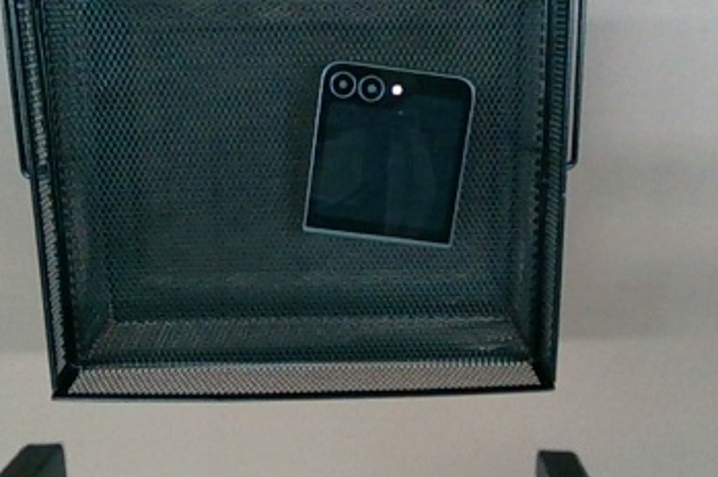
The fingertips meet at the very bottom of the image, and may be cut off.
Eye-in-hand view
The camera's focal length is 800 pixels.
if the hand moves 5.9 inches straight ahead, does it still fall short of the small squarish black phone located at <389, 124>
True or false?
True
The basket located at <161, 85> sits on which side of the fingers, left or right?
Left
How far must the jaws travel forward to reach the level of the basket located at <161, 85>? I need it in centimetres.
33.1 centimetres
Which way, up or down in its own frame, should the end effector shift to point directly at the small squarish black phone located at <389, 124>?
Up
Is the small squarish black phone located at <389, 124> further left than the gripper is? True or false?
False
